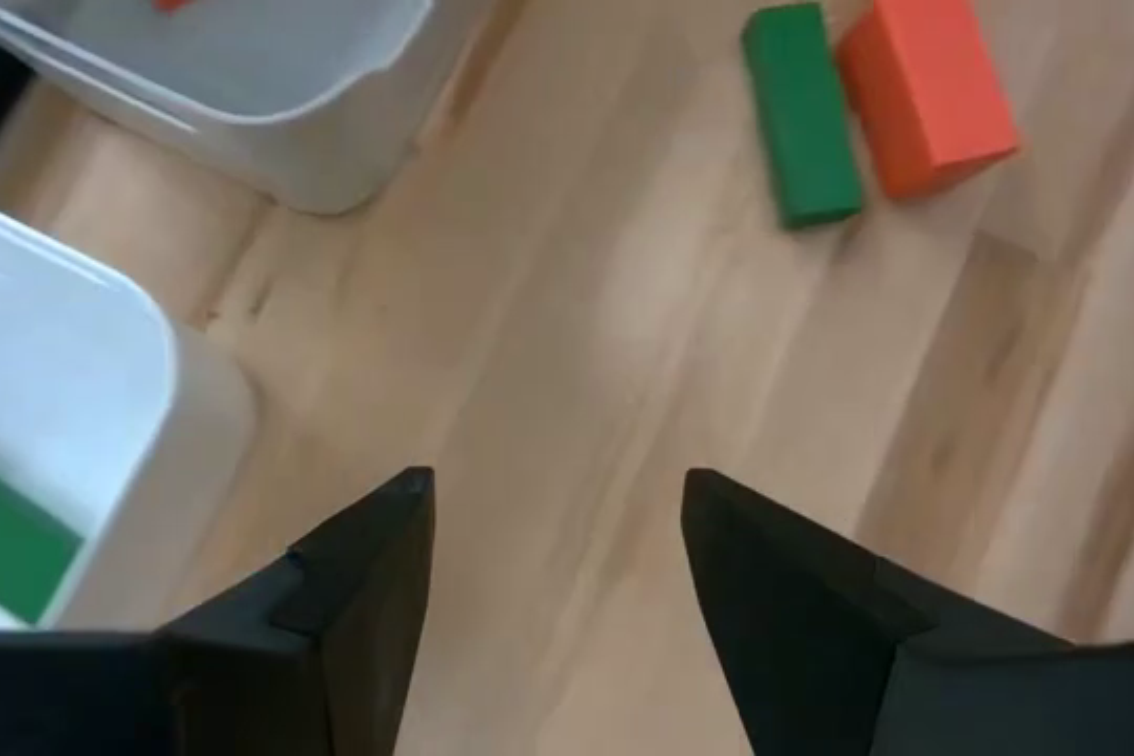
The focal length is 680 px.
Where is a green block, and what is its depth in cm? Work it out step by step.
Location: (794, 76)
Edge pixels: (761, 123), (845, 104)
Apparent span = √((845 − 761)² + (123 − 104)²) = 86 px
Actual span ≈ 2.8 cm
Depth = focal length × actual span / apparent span = 680 × 2.8 / 86 = 22.1 cm
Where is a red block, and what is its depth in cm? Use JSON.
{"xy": [916, 66], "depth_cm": 21.2}
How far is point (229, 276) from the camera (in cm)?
22.4
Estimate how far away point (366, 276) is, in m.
0.22
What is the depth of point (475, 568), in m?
0.21
